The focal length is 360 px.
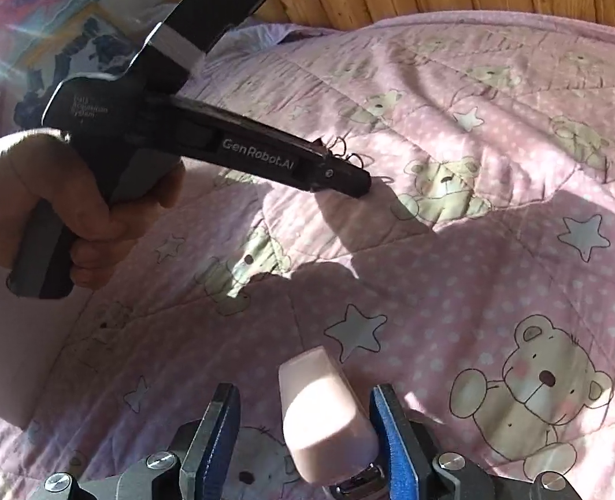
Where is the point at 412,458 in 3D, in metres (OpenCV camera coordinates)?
(0.026, 0.050, 0.073)

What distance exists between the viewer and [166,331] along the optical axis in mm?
214

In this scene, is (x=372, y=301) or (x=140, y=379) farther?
(x=140, y=379)

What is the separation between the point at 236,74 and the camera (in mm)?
590

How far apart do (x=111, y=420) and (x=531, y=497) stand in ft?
0.729

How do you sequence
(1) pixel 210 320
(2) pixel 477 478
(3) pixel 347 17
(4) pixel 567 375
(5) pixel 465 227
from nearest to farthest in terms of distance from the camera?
(2) pixel 477 478 → (4) pixel 567 375 → (5) pixel 465 227 → (1) pixel 210 320 → (3) pixel 347 17

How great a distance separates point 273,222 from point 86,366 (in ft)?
0.593

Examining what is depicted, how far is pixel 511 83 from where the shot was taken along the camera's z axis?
26.3cm

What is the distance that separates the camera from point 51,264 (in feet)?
0.441

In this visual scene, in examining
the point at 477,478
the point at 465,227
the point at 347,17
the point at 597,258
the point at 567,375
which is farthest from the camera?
the point at 347,17

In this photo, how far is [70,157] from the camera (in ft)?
0.360

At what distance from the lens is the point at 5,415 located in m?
0.198

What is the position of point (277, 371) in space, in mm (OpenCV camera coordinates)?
(-14, 58, 162)

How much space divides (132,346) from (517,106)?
0.342m

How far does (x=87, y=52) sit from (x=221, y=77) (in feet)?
1.407

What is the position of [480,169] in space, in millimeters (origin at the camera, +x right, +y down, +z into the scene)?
(106, -52, 199)

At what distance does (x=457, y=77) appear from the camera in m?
0.291

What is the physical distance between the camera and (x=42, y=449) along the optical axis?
0.184 meters

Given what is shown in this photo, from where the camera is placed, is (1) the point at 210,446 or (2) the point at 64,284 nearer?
(1) the point at 210,446

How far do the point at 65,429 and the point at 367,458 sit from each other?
0.224 metres

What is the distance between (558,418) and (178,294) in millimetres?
230

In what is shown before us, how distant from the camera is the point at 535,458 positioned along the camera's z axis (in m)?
0.092

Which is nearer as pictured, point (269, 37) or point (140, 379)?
point (140, 379)
